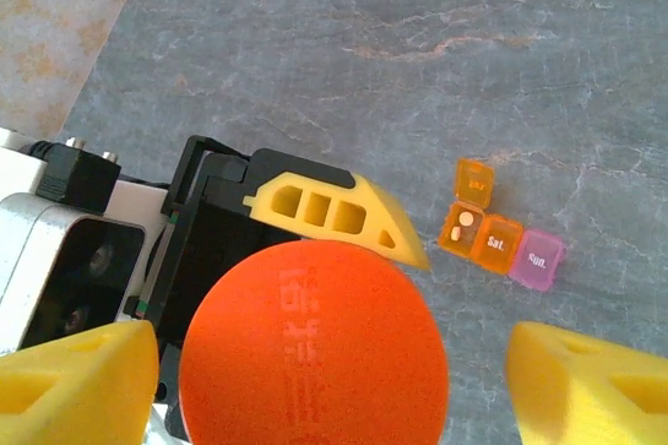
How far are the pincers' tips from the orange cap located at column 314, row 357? Approximately 0.008 m
